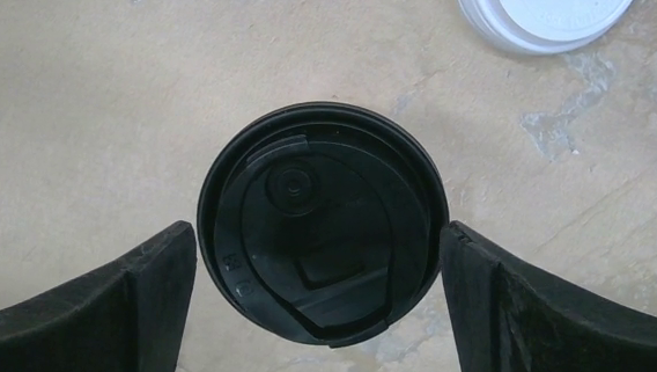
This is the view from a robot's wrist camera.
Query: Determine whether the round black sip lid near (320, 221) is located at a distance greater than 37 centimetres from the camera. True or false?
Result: False.
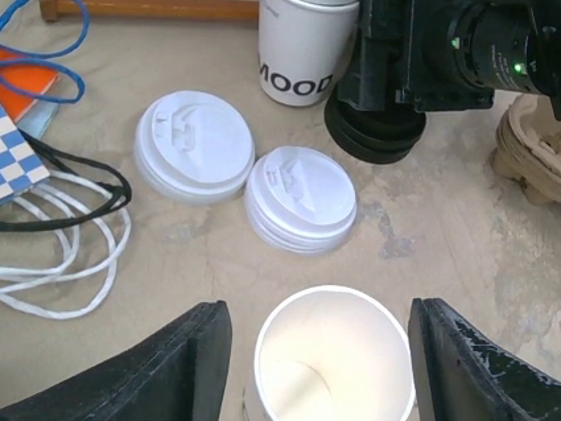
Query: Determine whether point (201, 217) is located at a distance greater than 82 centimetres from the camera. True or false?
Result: False.
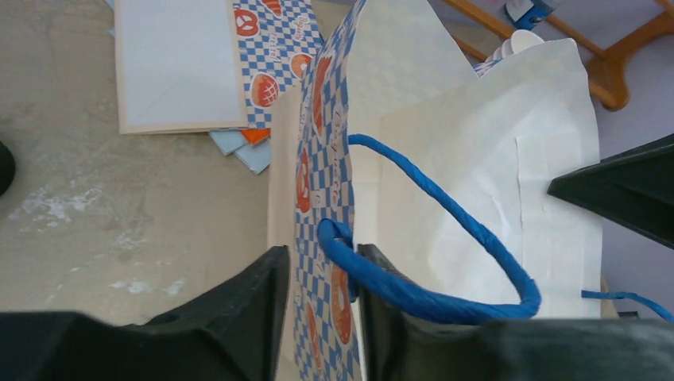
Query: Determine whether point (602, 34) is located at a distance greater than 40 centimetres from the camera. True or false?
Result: True.
